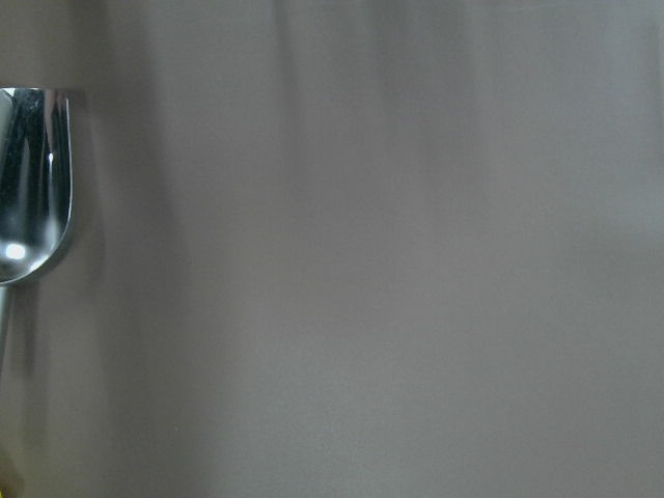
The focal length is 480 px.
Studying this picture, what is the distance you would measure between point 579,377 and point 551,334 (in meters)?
0.038

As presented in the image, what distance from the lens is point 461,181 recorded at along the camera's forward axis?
35.4 cm

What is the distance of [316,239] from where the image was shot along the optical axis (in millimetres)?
357

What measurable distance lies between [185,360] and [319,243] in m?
0.134

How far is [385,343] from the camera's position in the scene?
35.8 centimetres

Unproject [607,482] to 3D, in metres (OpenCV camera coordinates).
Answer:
(0.205, 0.176, 0.357)

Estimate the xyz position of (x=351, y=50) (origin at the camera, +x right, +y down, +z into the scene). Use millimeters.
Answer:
(13, -145, 353)

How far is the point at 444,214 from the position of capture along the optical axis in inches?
13.97

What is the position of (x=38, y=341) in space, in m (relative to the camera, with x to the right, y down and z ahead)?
(-0.222, 0.071, 0.362)

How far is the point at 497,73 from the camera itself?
1.155 feet

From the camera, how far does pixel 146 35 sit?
0.355 meters

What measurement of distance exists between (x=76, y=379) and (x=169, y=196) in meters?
0.155

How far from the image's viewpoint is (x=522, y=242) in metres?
0.354

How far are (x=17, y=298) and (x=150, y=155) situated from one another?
14.9cm

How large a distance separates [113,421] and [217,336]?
102 millimetres

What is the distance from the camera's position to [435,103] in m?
0.353

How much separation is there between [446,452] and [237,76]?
12.63 inches

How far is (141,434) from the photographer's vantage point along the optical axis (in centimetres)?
36.2
